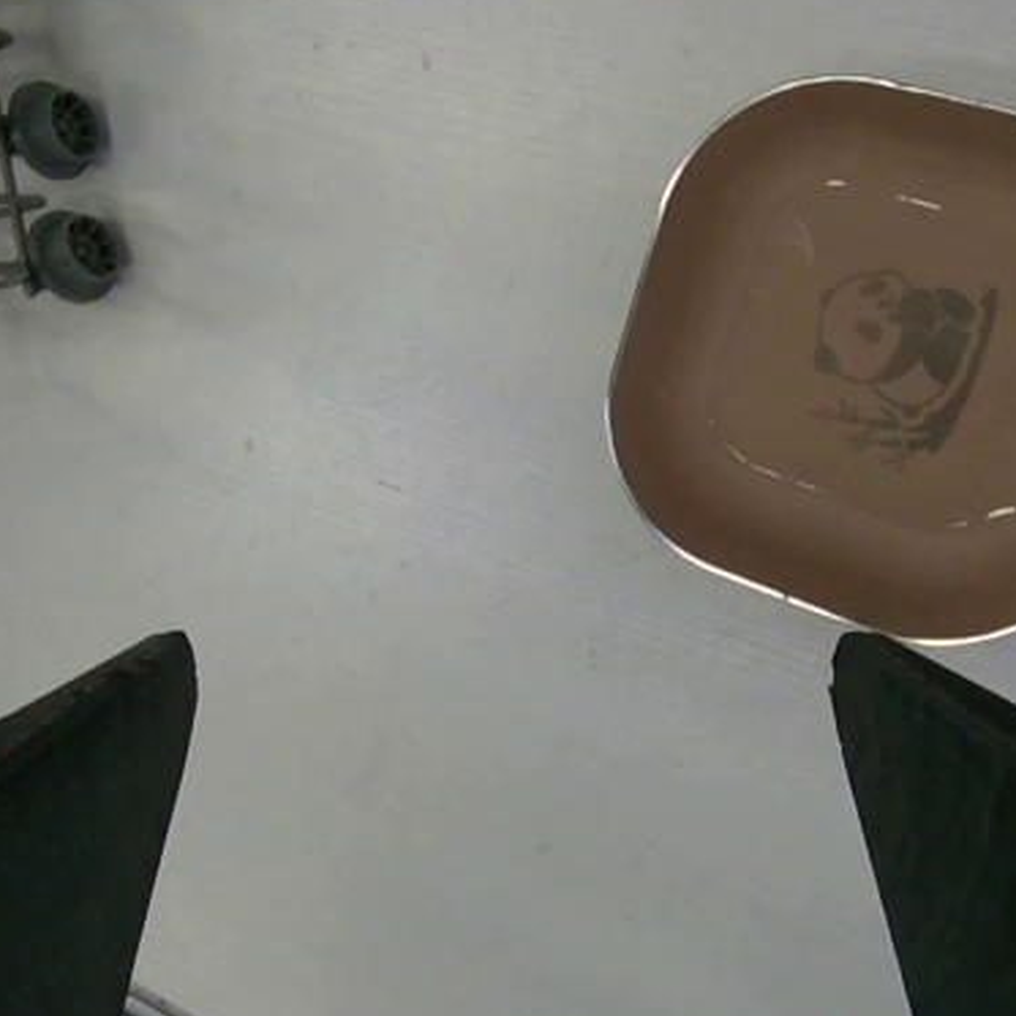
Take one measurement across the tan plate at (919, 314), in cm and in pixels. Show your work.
True size ≈ 15.0 cm
Edge pixels: (827, 610), (981, 108)
Apparent size = sqrt((981 - 827)^2 + (610 - 108)^2) = 525 px
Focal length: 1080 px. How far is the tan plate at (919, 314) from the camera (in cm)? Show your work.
Distance from the camera = focal length * true size / apparent size = 1080 * 15.0 / 525 = 30.9 cm
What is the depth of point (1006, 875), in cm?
9.7
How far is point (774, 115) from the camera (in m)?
0.311
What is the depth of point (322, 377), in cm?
39.9
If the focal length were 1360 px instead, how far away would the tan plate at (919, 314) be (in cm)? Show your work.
Distance from the camera = focal length * true size / apparent size = 1360 * 15.0 / 525 = 38.9 cm
